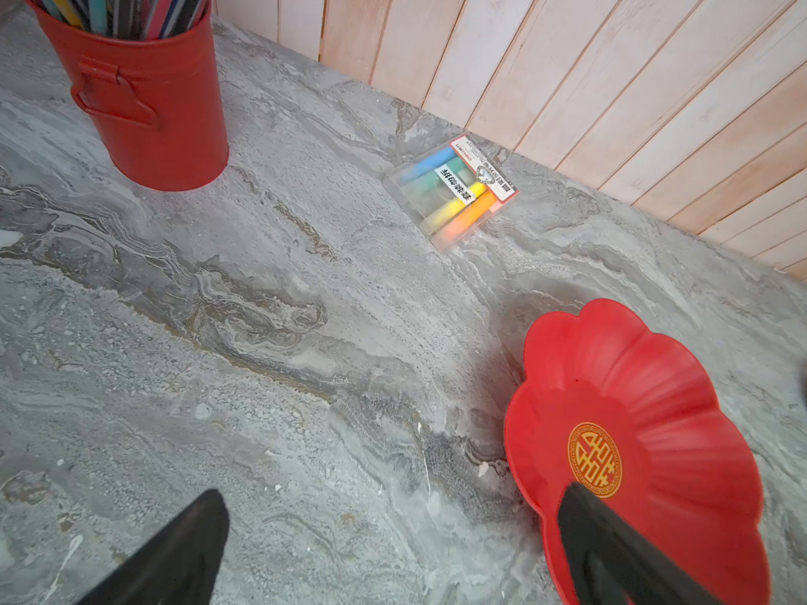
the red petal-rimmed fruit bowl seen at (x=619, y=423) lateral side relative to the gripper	right
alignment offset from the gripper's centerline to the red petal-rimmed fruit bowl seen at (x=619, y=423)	21.7 centimetres to the right / 15.0 centimetres down
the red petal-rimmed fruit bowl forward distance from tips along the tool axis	18.1 centimetres
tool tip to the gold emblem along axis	15.8 centimetres
